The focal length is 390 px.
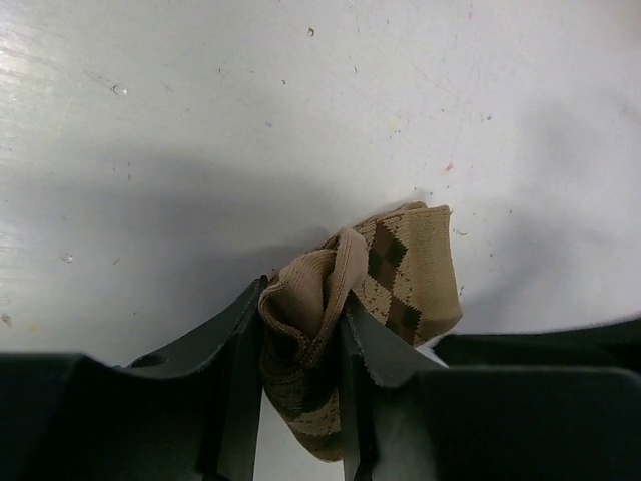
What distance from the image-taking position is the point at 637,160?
35.4 cm

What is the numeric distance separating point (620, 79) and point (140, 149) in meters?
0.35

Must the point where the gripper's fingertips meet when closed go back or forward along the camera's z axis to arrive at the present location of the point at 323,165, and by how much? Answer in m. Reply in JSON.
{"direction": "forward", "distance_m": 0.019}

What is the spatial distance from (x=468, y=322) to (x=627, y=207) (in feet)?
0.78

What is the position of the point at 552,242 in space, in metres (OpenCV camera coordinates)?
(0.178, -0.001, 0.297)

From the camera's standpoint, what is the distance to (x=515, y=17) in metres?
0.22

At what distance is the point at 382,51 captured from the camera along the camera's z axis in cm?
17.2

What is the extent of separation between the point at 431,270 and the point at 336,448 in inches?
3.79

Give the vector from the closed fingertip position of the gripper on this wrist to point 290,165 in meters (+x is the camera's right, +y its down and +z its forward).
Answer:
(-0.005, -0.049, 0.010)

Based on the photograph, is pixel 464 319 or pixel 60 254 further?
pixel 464 319

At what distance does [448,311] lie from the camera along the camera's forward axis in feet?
0.68

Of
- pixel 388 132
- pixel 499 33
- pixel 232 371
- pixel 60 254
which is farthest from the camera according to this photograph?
pixel 499 33

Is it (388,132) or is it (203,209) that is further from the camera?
(388,132)

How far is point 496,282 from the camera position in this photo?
0.27m

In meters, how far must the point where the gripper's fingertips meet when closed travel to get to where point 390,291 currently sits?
0.06

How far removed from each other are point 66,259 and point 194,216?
1.66 inches

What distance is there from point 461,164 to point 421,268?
6.5 centimetres

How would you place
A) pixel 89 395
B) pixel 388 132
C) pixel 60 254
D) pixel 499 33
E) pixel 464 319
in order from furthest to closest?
1. pixel 464 319
2. pixel 499 33
3. pixel 388 132
4. pixel 60 254
5. pixel 89 395

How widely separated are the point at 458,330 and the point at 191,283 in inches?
6.99

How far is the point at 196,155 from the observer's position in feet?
0.45

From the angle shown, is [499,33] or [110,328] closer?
[110,328]

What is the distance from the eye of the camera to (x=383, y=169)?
187 mm

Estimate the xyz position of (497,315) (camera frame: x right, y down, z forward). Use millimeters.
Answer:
(126, 51, 275)

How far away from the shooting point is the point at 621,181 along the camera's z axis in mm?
345

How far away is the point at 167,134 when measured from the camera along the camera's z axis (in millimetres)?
131

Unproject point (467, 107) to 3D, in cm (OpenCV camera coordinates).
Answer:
(8.0, -7.3, 21.1)

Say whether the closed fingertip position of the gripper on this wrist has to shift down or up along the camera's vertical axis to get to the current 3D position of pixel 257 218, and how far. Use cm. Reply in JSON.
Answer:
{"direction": "up", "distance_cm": 2.7}
